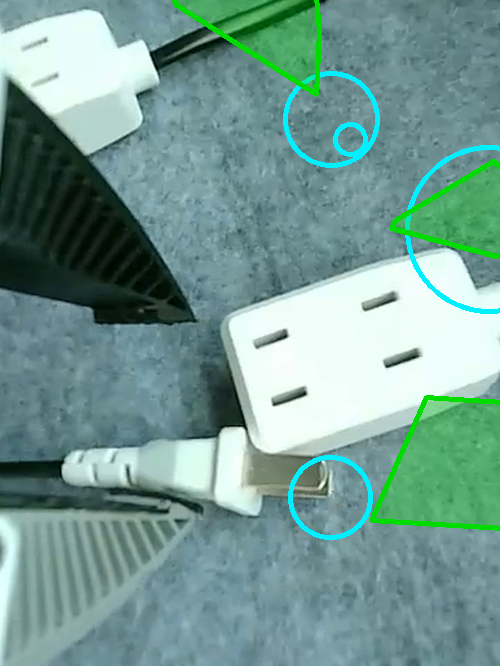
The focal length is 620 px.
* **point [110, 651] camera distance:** 0.125 meters
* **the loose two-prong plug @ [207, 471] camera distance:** 0.117 meters
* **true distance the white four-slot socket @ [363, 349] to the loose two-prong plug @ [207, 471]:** 0.037 meters
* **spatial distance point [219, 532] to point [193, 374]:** 0.036 meters
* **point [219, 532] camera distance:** 0.128 meters
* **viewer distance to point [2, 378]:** 0.153 meters
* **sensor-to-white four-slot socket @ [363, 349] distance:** 0.115 meters
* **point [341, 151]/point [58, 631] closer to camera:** point [58, 631]
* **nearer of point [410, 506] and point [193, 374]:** point [410, 506]
